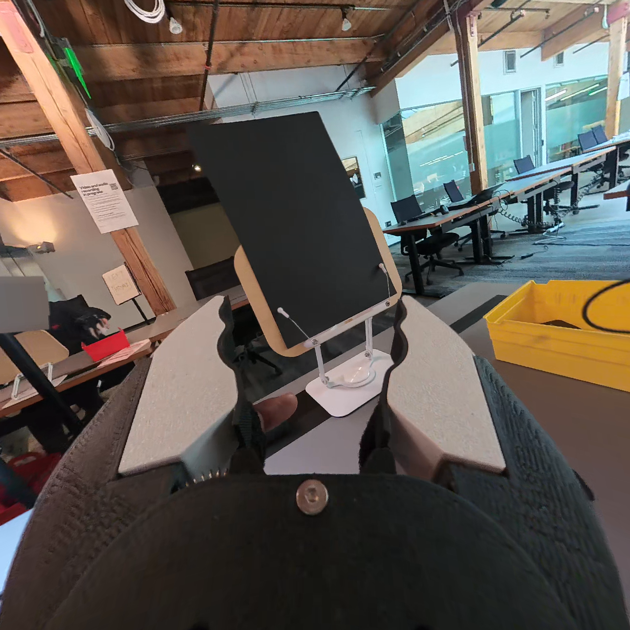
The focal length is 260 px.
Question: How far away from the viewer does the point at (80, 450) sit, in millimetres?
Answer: Around 61 millimetres.

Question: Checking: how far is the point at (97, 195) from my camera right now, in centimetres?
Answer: Looks like 208.2 centimetres.

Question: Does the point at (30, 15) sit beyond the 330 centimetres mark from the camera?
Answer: No

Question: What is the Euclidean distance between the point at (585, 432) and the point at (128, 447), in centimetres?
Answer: About 52.7 centimetres apart.

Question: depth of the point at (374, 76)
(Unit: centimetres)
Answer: I'd say 484.4 centimetres.

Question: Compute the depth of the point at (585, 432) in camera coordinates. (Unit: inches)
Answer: Its depth is about 14.2 inches.

